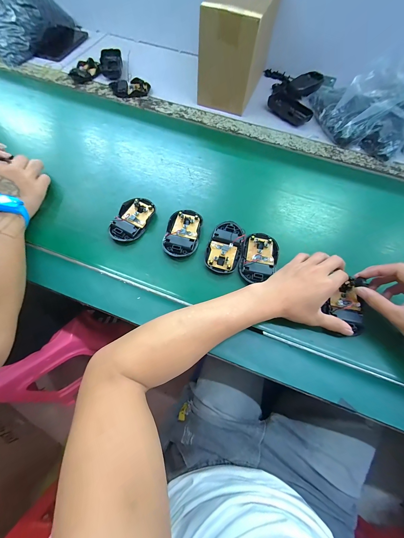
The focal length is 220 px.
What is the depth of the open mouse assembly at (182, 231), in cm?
39.0
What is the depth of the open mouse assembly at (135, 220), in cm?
39.5
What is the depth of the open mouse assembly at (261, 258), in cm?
37.0
